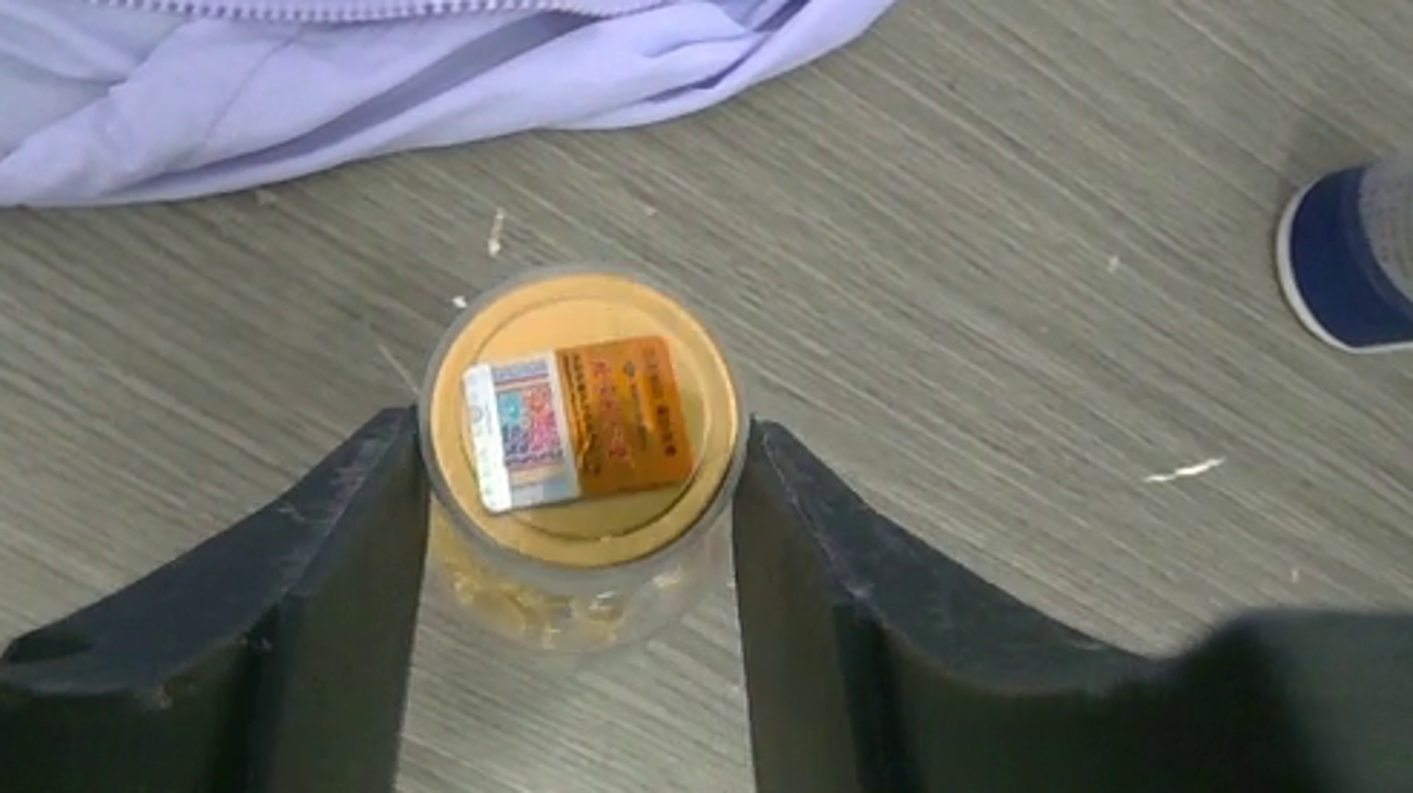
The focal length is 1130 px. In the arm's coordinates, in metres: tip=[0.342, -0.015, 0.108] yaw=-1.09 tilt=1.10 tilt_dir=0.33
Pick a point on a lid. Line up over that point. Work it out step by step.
Lid: at (552, 308)
Spot straight below the gripper: (572, 439)
Gap right in the picture ≈ -0.006 m
Gap up in the picture ≈ 0.014 m
Picture right, in the arm's axes = (cos(yaw), sin(yaw)) = (cos(-1.09), sin(-1.09)) = (0.462, -0.887)
Picture up, in the arm's axes = (-sin(yaw), cos(yaw)) = (0.887, 0.462)
Move = gap right * picture right + gap up * picture up = -0.006 * (0.462, -0.887) + 0.014 * (0.887, 0.462) = (0.010, 0.012) m
Target = tip + move = (0.342, -0.015) + (0.010, 0.012) = (0.352, -0.003) m
Distance to move = sqrt(0.010^2 + 0.012^2) = 0.016 m
Lined up to begin with (within 0.02 m)? 0.016 < 0.02, so yes
